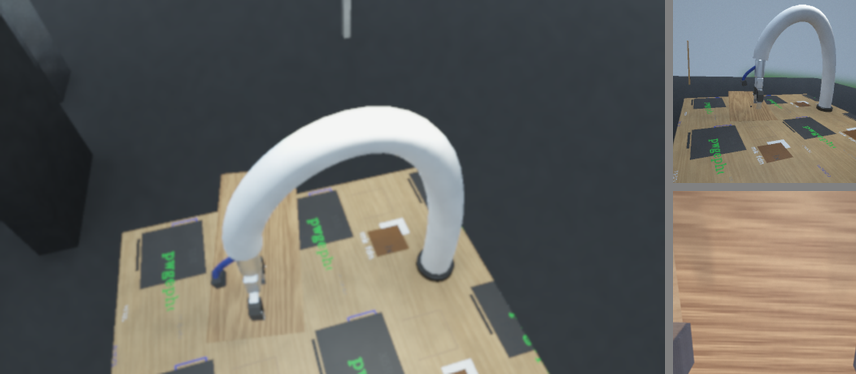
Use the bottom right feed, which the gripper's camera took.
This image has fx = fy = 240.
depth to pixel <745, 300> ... 6.1 inches
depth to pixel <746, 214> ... 5.4 inches
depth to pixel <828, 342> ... 6.3 inches
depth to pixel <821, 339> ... 6.3 inches
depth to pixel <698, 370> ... 6.9 inches
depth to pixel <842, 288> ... 5.8 inches
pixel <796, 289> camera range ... 5.9 inches
